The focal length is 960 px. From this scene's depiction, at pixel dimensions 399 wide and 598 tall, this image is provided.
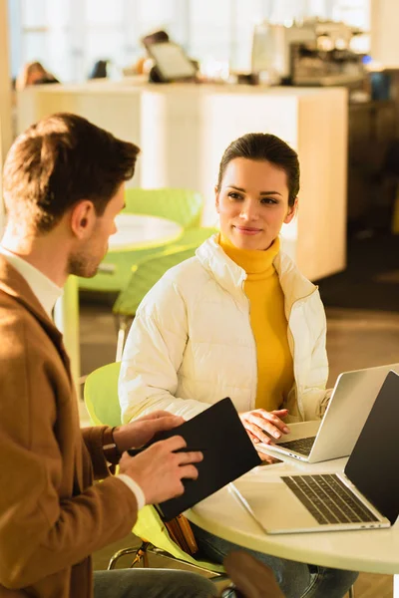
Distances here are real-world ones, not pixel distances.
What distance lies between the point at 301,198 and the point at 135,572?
4776 millimetres

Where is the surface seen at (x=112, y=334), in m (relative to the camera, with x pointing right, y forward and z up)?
(-0.53, 5.82, -0.22)

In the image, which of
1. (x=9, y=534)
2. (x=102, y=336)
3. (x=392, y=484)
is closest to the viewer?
(x=9, y=534)

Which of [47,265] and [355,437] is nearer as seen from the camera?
[47,265]

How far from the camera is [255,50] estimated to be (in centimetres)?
741

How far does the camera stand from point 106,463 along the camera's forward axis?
1776 mm

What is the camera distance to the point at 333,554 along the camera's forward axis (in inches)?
61.1

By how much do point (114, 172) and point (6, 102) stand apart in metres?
3.38

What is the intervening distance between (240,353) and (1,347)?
0.98 m

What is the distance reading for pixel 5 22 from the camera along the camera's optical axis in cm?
468

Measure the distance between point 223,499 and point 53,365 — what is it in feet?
1.73

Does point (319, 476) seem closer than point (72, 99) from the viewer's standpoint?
Yes

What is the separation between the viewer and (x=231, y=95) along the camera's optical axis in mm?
6434

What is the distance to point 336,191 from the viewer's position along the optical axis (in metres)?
6.98

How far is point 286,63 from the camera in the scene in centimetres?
729

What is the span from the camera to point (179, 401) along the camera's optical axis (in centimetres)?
215

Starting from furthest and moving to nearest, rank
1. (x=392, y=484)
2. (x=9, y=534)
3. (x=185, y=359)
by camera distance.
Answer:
(x=185, y=359) → (x=392, y=484) → (x=9, y=534)

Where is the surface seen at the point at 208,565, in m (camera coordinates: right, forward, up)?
(0.02, 2.11, -0.59)

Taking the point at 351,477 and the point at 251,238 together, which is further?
the point at 251,238

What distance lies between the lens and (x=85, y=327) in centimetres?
599

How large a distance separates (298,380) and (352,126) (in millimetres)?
6667

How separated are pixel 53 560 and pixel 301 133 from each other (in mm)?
5216

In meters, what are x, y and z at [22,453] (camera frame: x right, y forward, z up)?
(-0.24, 1.32, -0.21)
